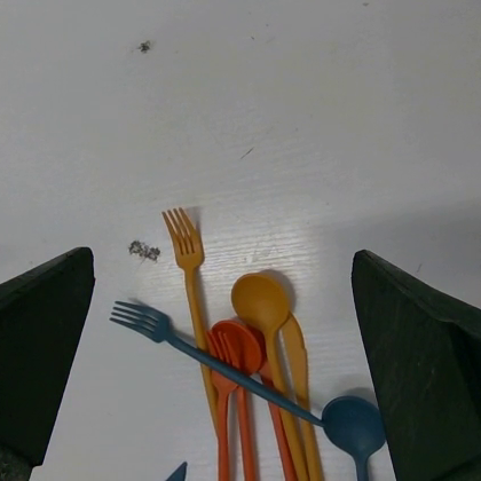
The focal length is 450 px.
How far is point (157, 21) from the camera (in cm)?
37.0
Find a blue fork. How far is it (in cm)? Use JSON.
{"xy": [140, 317], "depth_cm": 35.6}
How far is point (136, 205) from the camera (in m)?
0.367
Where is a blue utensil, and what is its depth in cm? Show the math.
Position in the image: (354, 424)
Opposite edges: (334, 398), (374, 453)
Span in pixels = √((374 − 334)² + (453 − 398)²) = 68 px
True span ≈ 4.4 cm
Distance from the camera = focal length × true span ÷ span in pixels = 450 × 4.4 ÷ 68 = 29.1 cm
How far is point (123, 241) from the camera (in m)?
0.369
